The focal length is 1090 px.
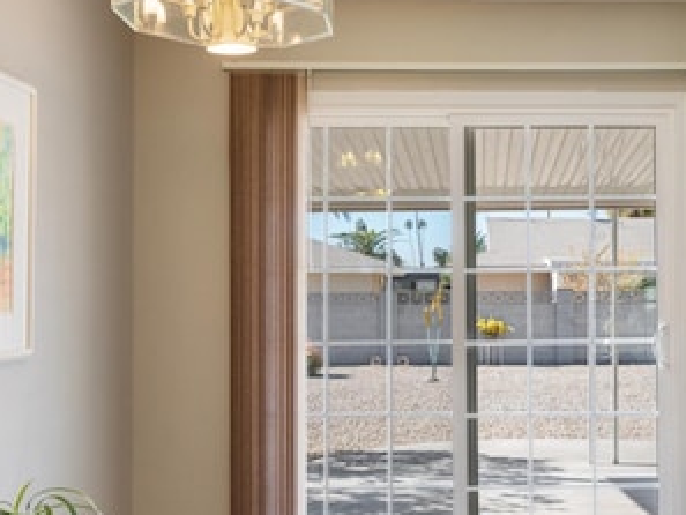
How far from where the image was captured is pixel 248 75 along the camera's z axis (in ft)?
15.9

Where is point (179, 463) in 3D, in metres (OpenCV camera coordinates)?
(-0.71, 0.90, 4.87)

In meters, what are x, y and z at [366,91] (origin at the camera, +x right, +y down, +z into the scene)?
(0.11, -0.73, 4.87)

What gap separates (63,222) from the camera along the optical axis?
408 cm

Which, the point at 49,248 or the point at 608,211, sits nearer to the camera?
the point at 49,248

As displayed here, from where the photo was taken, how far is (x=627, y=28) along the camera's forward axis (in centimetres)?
478

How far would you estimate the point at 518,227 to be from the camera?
4819mm

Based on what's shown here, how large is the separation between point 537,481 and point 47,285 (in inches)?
88.4

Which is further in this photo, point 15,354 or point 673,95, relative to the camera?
point 673,95

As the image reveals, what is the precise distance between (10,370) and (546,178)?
2.41 meters

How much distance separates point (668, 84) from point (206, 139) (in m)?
2.06

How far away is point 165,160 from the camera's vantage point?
4.93 meters

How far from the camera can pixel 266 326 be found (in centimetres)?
477

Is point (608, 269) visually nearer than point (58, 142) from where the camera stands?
No

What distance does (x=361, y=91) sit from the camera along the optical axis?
16.0ft

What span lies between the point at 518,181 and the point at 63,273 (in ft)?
6.45

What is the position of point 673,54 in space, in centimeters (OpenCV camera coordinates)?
(147, -91, 476)

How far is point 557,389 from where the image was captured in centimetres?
476

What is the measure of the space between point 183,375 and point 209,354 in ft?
0.47

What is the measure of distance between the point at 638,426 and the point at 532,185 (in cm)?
118

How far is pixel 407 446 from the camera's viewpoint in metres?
4.81
